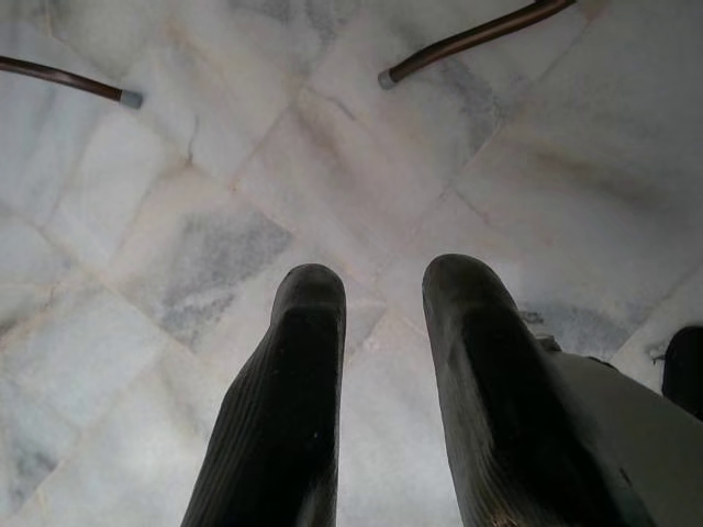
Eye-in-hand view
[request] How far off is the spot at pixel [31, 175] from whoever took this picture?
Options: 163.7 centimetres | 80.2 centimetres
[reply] 80.2 centimetres
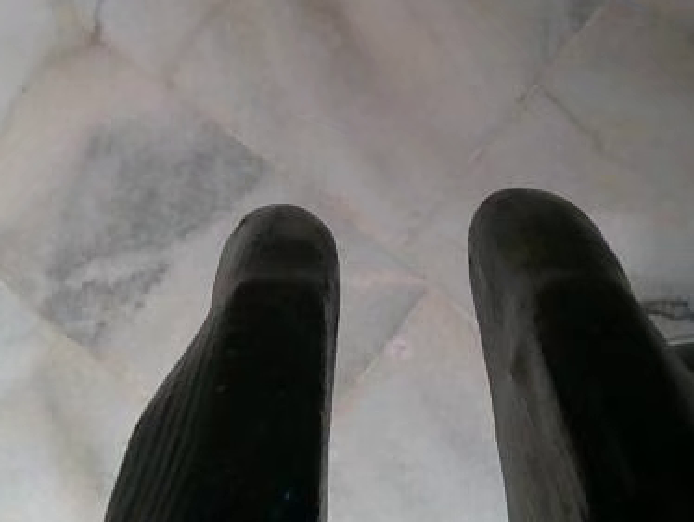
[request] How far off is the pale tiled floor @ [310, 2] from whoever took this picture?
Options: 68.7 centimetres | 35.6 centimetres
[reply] 68.7 centimetres
